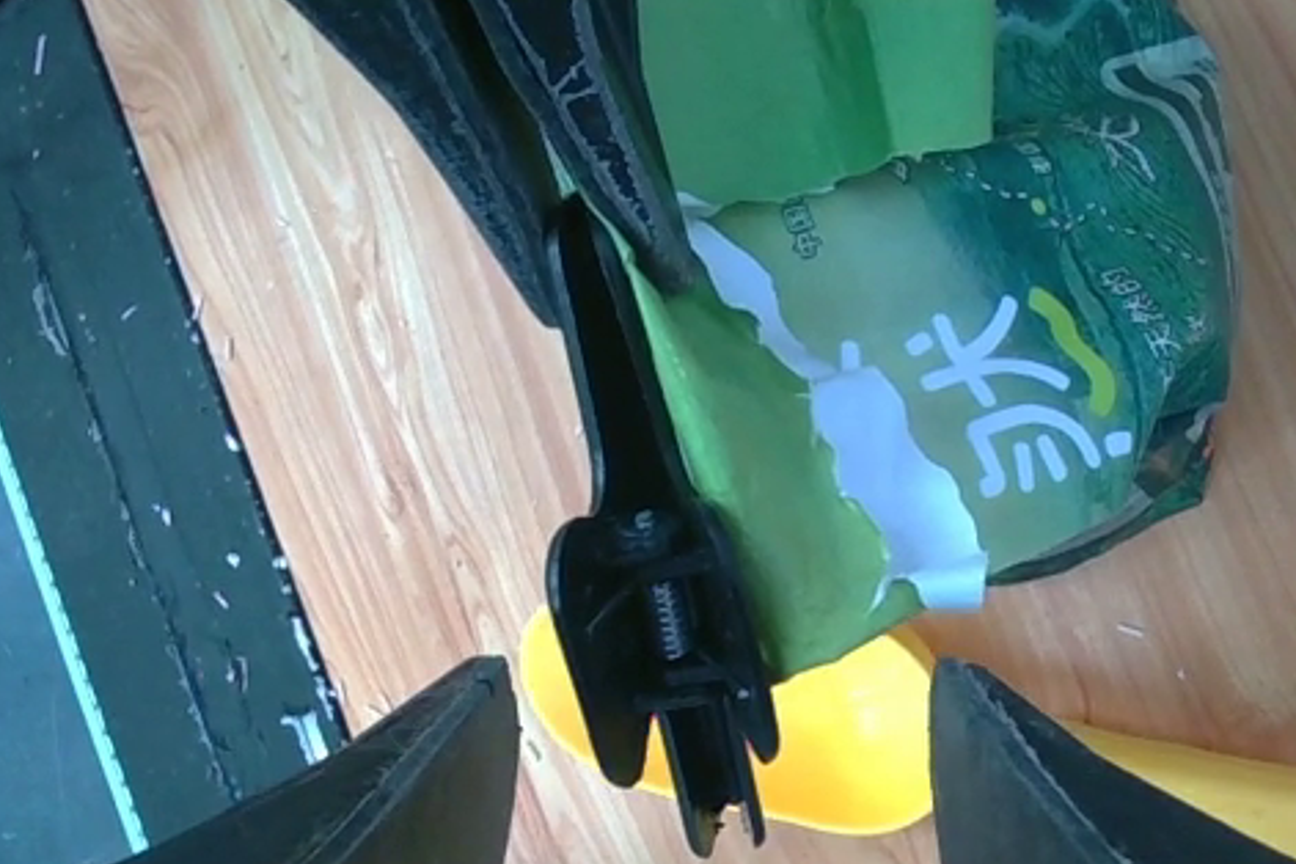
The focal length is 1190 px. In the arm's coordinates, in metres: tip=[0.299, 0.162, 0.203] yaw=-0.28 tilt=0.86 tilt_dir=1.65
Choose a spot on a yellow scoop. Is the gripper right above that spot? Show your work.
Yellow scoop: at (840, 785)
Going straight down, the gripper lands at: (673, 694)
Offset right in the picture ~ -0.030 m (measured parallel to the ground, though from here the point appears right of the landing spot)
Offset up in the picture ~ -0.060 m
Picture right, in the arm's axes = (cos(yaw), sin(yaw)) = (cos(-0.28), sin(-0.28)) = (0.961, -0.276)
Picture up, in the arm's axes = (-sin(yaw), cos(yaw)) = (0.276, 0.961)
Move = offset right * picture right + offset up * picture up = -0.030 * (0.961, -0.276) + (-0.060) * (0.276, 0.961) = (-0.045, -0.049) m
New position = tip + move = (0.299, 0.162) + (-0.045, -0.049) = (0.254, 0.113) m
Length of the move = sqrt((-0.045)**2 + (-0.049)**2) = 0.067 m
Lined up (within 0.02 m)? 0.067 >= 0.02, so no
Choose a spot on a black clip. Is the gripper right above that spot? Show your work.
Black clip: at (648, 592)
Going straight down, the gripper lands at: (673, 694)
Offset right in the picture ~ 0.000 m
Offset up in the picture ~ 0.014 m
Picture right, in the arm's axes = (cos(yaw), sin(yaw)) = (cos(-0.28), sin(-0.28)) = (0.961, -0.276)
Picture up, in the arm's axes = (-sin(yaw), cos(yaw)) = (0.276, 0.961)
Move = offset right * picture right + offset up * picture up = 0.000 * (0.961, -0.276) + 0.014 * (0.276, 0.961) = (0.004, 0.013) m
New position = tip + move = (0.299, 0.162) + (0.004, 0.013) = (0.303, 0.175) m
Length of the move = sqrt(0.004**2 + 0.013**2) = 0.014 m
Lined up (within 0.02 m)? 0.014 < 0.02, so yes
